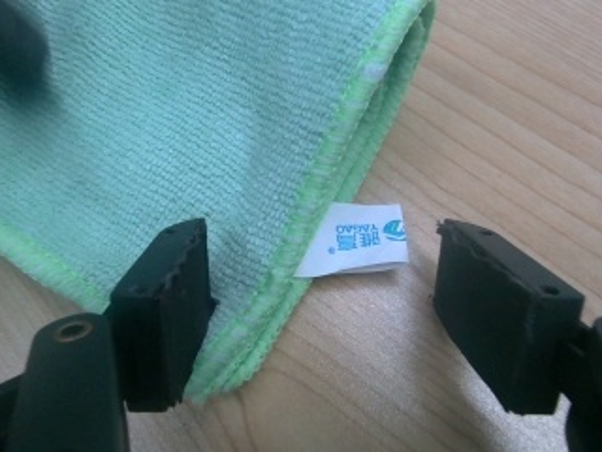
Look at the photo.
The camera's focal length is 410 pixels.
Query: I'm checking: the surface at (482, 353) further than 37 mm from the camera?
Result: Yes.
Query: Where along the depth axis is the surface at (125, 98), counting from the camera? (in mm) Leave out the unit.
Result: 113
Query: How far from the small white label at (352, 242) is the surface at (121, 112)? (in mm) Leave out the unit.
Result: 74
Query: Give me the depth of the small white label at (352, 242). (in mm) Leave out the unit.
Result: 103
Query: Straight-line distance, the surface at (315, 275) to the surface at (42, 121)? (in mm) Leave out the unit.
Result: 90
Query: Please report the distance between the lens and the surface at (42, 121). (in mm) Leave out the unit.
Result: 115
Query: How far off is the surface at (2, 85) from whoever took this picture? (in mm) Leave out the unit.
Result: 114
